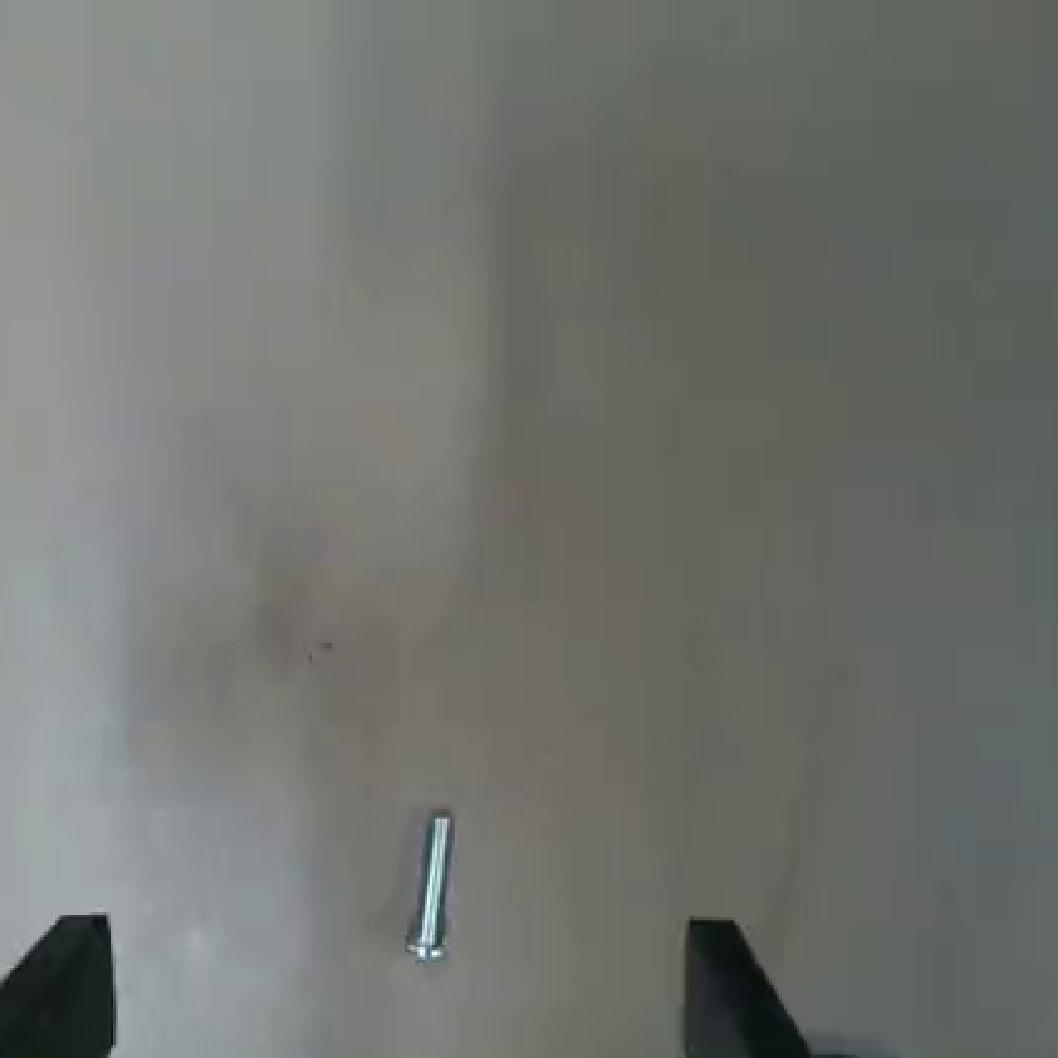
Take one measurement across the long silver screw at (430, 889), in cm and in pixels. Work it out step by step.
True size ≈ 3.5 cm
Edges: (425, 961), (436, 813)
Apparent size = √((436 - 425)² + (961 - 813)²) = 148 px
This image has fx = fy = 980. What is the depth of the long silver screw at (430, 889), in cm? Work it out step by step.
Distance from the camera = focal length · true size / apparent size = 980 · 3.5 / 148 = 23.2 cm
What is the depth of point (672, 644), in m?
0.217
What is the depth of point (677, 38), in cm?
19.5
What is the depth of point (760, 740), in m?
0.221
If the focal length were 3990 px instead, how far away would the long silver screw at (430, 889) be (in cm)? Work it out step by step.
Distance from the camera = focal length · true size / apparent size = 3990 · 3.5 / 148 = 94.4 cm
